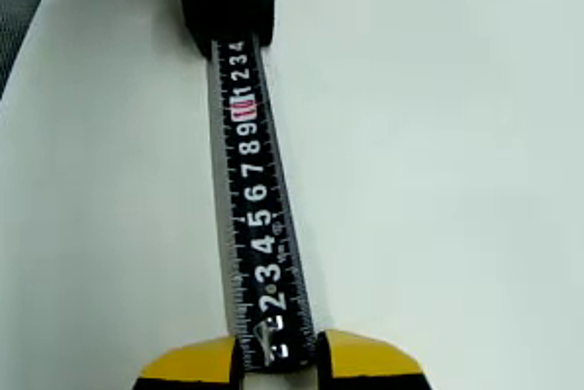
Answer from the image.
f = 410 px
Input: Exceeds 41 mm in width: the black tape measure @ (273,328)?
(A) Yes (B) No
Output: B
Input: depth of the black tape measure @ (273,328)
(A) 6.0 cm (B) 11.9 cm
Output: B
